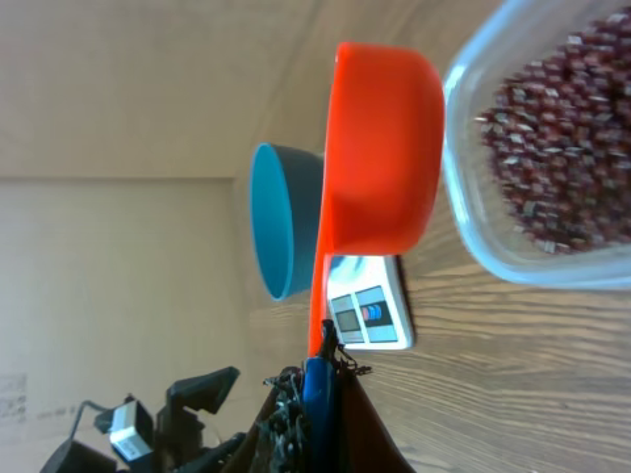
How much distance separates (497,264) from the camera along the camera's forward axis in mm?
190

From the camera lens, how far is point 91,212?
3.573 ft

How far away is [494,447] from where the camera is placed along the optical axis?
0.305m

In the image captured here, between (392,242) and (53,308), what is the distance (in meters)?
1.143

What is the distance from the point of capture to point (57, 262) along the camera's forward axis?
3.440 feet

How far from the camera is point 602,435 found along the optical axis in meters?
0.225

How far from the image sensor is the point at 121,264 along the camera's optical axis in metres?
1.103

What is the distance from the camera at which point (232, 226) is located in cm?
122.0

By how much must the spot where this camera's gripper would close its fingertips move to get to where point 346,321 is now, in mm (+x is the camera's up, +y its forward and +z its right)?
(-63, 399, 33)

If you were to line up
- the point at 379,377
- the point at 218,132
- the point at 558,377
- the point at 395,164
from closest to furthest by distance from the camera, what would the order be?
the point at 395,164 < the point at 558,377 < the point at 379,377 < the point at 218,132

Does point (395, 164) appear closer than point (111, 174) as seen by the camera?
Yes

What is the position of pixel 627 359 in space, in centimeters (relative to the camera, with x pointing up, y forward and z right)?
(-6.2, 20.9, 15.8)

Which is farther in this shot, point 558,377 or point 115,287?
point 115,287

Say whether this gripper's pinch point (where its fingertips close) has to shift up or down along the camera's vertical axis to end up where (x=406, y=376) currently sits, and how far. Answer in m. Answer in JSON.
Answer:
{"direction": "down", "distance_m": 0.102}

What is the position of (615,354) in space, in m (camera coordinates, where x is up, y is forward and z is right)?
(-0.061, 0.215, 0.156)

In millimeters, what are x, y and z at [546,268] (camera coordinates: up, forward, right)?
(-13, 169, 93)

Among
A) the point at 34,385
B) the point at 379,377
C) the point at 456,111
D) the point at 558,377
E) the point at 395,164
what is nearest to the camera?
the point at 395,164

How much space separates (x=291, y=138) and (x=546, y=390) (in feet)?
1.757

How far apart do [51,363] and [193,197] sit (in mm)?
525

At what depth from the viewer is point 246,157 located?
40.25 inches

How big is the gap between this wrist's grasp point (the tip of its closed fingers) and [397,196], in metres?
0.047

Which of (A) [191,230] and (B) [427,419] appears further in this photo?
(A) [191,230]

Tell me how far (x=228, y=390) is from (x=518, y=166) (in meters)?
0.447

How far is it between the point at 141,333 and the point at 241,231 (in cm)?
36.2

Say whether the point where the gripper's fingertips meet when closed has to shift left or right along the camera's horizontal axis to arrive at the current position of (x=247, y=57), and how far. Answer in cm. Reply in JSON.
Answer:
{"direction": "left", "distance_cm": 10.6}

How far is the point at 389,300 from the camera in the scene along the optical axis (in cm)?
39.4

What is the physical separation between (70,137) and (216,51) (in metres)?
0.411
